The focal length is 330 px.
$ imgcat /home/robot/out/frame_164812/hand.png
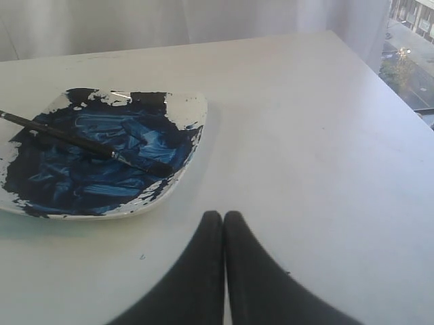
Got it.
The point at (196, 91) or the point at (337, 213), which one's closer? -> the point at (337, 213)
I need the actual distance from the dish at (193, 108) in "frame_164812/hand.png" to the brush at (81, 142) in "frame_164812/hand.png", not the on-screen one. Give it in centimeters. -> 14.7 cm
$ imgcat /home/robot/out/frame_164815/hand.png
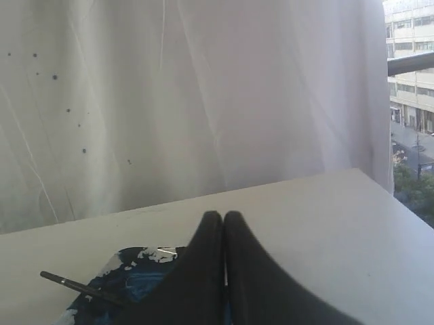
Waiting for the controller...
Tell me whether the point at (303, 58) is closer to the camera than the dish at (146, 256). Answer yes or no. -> no
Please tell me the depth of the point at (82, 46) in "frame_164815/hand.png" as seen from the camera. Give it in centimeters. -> 77.0 cm
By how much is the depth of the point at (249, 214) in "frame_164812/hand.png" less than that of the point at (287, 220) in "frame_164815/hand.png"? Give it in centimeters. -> 26.8 cm
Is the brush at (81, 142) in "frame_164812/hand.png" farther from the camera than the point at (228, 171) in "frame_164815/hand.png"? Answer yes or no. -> no
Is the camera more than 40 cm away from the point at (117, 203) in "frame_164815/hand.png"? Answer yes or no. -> yes
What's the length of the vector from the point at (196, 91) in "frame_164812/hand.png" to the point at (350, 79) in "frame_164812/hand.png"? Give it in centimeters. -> 23.7 cm
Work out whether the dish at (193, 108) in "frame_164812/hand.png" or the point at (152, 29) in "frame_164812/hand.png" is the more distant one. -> the point at (152, 29) in "frame_164812/hand.png"
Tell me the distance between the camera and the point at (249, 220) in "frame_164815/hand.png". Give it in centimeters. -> 61.3 cm
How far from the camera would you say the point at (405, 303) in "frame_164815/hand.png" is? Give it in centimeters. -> 36.2 cm
